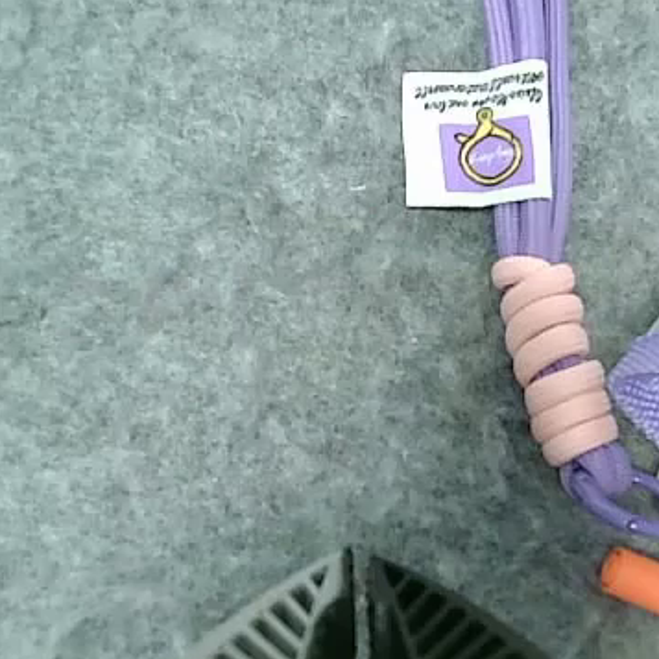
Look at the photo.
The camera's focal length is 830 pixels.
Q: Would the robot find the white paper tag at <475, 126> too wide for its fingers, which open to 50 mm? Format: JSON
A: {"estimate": false}
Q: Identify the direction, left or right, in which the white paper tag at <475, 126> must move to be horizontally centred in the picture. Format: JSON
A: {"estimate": "left"}
